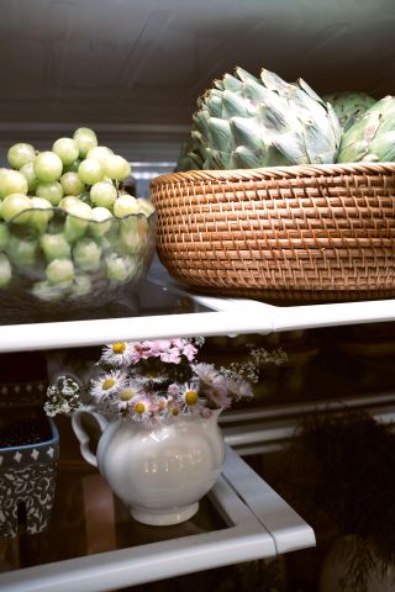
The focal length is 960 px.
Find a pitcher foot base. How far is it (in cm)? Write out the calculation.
Position in the image: (164, 516)
Edge pixels: (133, 517), (196, 511)
Span in pixels = sqrt((196 - 133)^2 + (517 - 511)^2) = 63 px
Real span: about 4.8 cm
Depth = focal length * real span / span in pixels = 960 * 4.8 / 63 = 73.1 cm
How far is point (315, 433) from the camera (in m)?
0.943
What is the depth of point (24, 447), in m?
0.713
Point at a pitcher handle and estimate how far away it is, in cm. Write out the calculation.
Position in the image: (84, 433)
Edge pixels: (85, 406), (90, 464)
Span in pixels = sqrt((90 - 85)^2 + (464 - 406)^2) = 58 px
Real span: about 4.6 cm
Depth = focal length * real span / span in pixels = 960 * 4.6 / 58 = 76.1 cm
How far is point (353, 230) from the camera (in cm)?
66.6
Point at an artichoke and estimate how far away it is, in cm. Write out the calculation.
Position in the image: (261, 125)
Edge pixels: (193, 128), (337, 120)
Span in pixels = sqrt((337 - 193)^2 + (128 - 120)^2) = 144 px
Real span: about 10.3 cm
Depth = focal length * real span / span in pixels = 960 * 10.3 / 144 = 68.7 cm
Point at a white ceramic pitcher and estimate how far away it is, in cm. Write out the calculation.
Position in the image: (157, 463)
Edge pixels: (80, 445), (217, 476)
Span in pixels = sqrt((217 - 80)^2 + (476 - 445)^2) = 140 px
Real span: about 10.5 cm
Depth = focal length * real span / span in pixels = 960 * 10.5 / 140 = 72.0 cm
